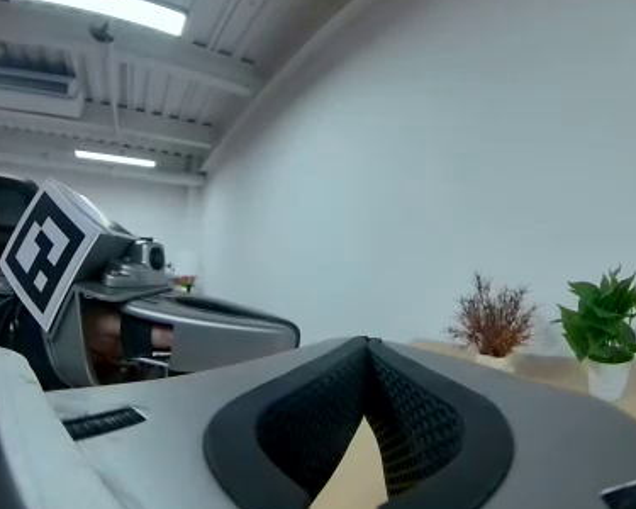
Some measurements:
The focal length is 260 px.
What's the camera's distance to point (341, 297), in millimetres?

The camera is 1457 mm from point (341, 297).

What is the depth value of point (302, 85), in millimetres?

The camera is 1743 mm from point (302, 85).

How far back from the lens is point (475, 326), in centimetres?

Roughly 59.7 cm.

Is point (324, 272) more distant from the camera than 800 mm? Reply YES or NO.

YES

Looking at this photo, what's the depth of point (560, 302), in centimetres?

Looks like 58.0 cm.

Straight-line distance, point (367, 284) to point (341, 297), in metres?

Around 0.225 m.

